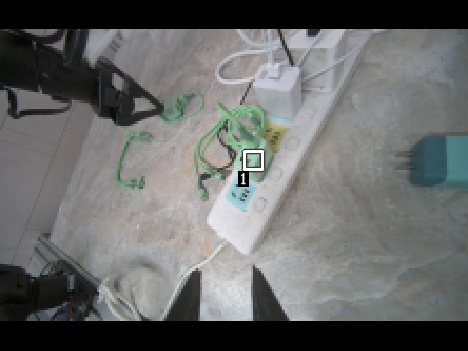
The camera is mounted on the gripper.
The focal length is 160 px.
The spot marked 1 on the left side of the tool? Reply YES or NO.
NO.

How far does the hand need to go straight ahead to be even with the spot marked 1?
Around 11.0 cm.

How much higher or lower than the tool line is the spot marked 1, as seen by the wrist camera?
Up by 3.0 cm.

